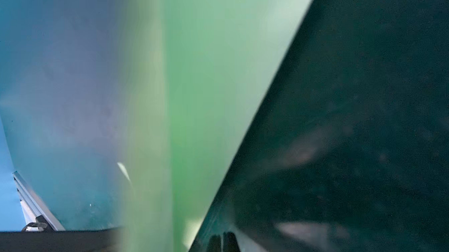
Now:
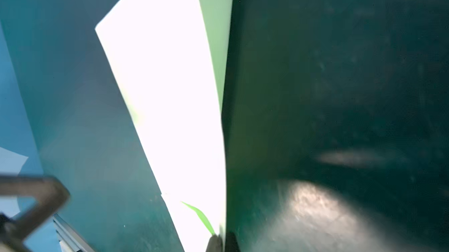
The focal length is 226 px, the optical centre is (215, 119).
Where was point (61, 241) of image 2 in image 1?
[22, 201]
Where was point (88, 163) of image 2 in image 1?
[50, 123]
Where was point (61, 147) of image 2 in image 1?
[21, 99]
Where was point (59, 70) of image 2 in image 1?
out of view
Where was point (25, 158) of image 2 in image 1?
out of view
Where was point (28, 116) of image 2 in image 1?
out of view
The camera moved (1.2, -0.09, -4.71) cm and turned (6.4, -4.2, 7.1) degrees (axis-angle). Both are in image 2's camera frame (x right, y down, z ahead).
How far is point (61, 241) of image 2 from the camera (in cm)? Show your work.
In image 1: (22, 201)
Lens distortion: small, but non-square pixels can throw off triangulation
Estimated depth ~ 60.7 cm
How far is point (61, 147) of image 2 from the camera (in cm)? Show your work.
In image 1: (21, 99)
Lens distortion: small
Corrected for the turn = (21, 99) rotated by (-6.4, 4.2, -7.1) degrees = (48, 146)
Disparity in x = 48 - 61 = -13 px
Pixels from centre = 48 - 215 = -167 px
Depth = (focal length * move right - pixels from centre * move ahead) / disparity = (226 * 1.2 - (-167) * (-4.71)) / (-13) = (271.2 - 786.57) / (-13) = -515.37 / (-13) = 39.6 cm
